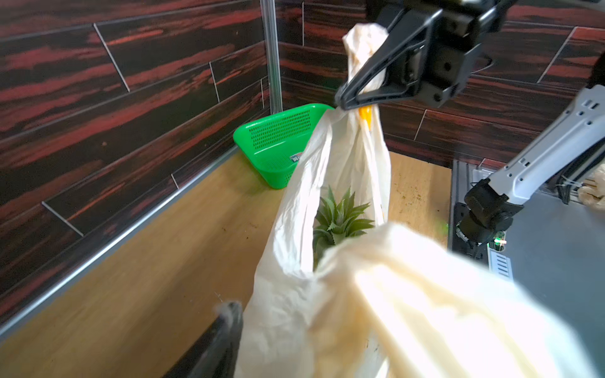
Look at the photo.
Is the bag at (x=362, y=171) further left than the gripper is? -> No.
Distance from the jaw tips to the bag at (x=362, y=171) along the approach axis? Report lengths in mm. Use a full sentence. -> In the gripper's forward direction, the gap from the tips to the bag at (x=362, y=171) measures 137 millimetres.
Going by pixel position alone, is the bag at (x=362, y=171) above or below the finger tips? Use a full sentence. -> The bag at (x=362, y=171) appears above the finger tips in the 2D image.
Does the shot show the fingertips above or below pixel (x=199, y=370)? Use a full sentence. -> The fingertips appear above pixel (x=199, y=370) in the shot.
